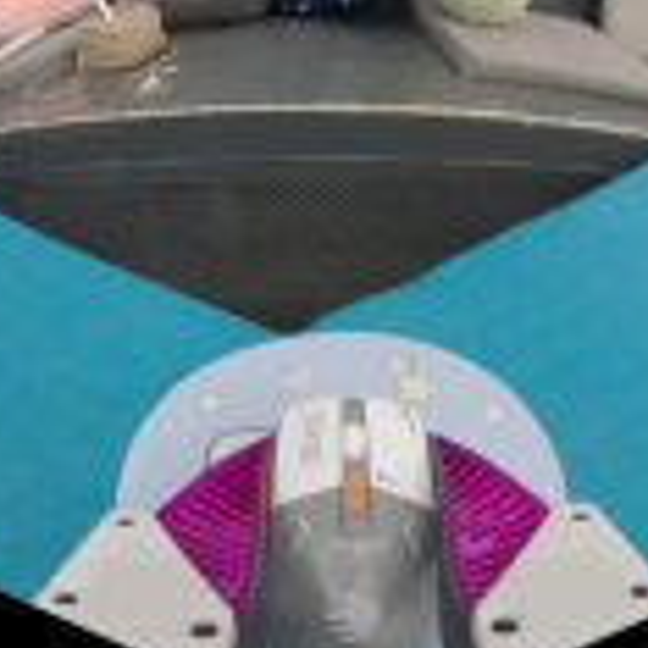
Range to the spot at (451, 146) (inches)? Maybe 20.9 inches.
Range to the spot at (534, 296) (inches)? Maybe 11.8 inches.
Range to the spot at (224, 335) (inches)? Maybe 10.9 inches.
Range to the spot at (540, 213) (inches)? Maybe 23.6 inches.
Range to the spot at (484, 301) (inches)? Maybe 11.7 inches.
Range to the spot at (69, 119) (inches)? Maybe 18.7 inches.
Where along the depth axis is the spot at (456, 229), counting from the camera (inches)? Close to 24.1 inches.
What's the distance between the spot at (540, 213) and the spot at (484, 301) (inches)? The distance is about 15.0 inches.
